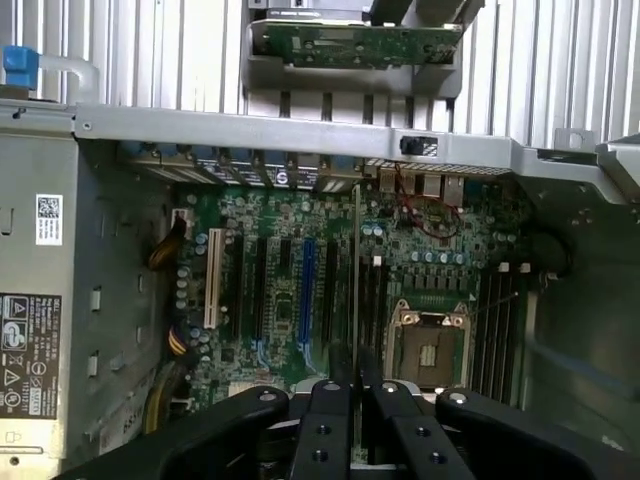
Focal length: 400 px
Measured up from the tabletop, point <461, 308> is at 2.3 cm.
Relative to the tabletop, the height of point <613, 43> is 0.0 cm.
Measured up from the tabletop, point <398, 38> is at 7.1 cm.
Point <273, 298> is 2.0 cm above the tabletop.
